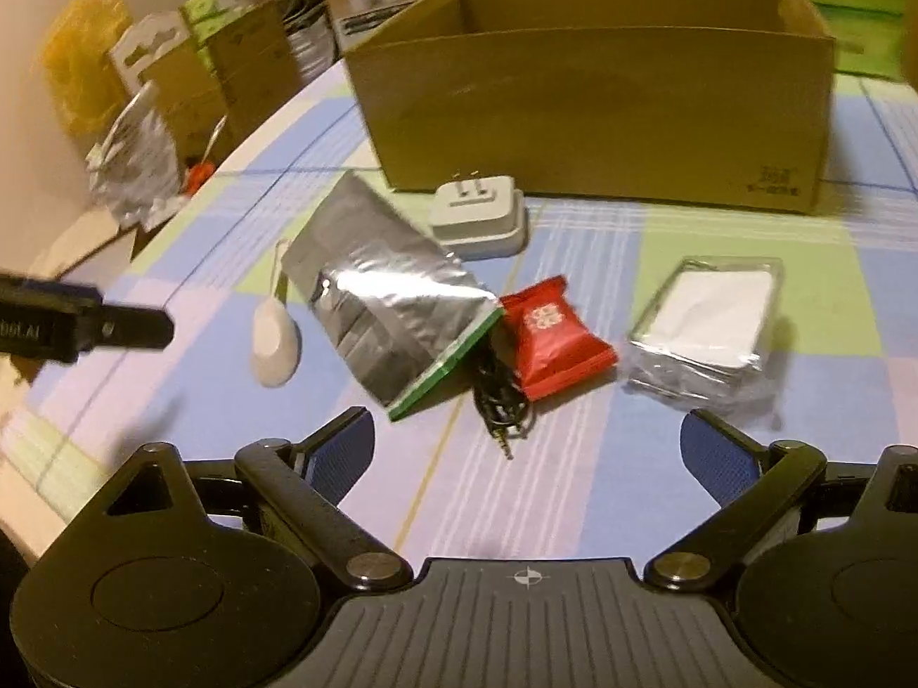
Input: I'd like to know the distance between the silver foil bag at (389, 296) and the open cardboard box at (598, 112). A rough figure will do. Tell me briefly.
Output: Looks like 18 cm.
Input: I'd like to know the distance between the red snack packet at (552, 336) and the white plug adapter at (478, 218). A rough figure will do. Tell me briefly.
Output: Looks like 11 cm.
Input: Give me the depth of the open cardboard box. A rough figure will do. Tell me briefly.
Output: Roughly 32 cm from the viewpoint.
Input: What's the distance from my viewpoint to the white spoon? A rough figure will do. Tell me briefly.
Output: About 29 cm from the camera.
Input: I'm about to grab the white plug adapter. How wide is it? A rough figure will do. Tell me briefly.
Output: Just about 7 cm.
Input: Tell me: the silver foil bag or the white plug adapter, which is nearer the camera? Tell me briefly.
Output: The silver foil bag is in front.
